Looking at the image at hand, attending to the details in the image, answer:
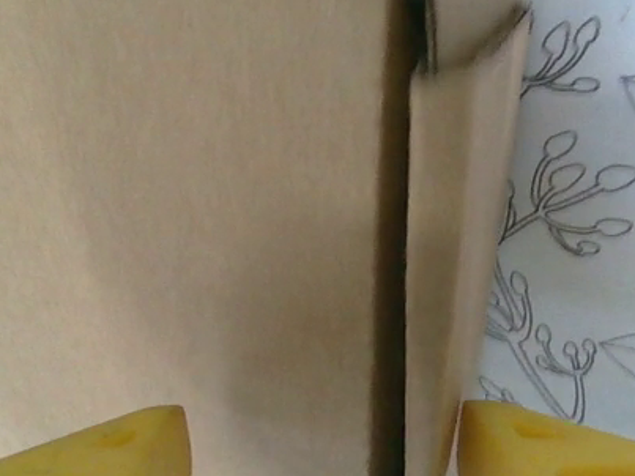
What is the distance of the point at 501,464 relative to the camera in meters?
0.076

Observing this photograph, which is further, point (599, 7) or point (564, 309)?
point (564, 309)

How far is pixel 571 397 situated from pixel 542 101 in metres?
0.056

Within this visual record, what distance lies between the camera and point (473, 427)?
3.46 inches

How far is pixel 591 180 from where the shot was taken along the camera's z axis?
0.096 metres

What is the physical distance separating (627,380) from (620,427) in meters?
0.011

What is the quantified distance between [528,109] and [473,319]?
37 millimetres

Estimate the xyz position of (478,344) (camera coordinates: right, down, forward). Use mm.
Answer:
(30, 20, 117)

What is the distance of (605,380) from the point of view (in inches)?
4.35

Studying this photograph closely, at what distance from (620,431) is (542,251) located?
0.038m

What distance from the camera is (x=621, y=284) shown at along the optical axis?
0.333ft

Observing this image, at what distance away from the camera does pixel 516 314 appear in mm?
114

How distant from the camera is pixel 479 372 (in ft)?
0.405

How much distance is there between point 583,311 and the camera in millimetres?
107

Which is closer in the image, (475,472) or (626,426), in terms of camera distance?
(475,472)

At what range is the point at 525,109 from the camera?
0.317 feet

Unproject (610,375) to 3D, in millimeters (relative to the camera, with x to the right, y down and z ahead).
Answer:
(52, 24, 110)

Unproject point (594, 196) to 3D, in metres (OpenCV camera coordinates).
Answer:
(0.044, -0.007, 0.097)

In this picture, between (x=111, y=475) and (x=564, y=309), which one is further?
(x=564, y=309)

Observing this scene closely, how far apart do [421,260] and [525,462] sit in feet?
0.087

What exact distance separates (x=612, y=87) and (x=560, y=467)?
0.175ft
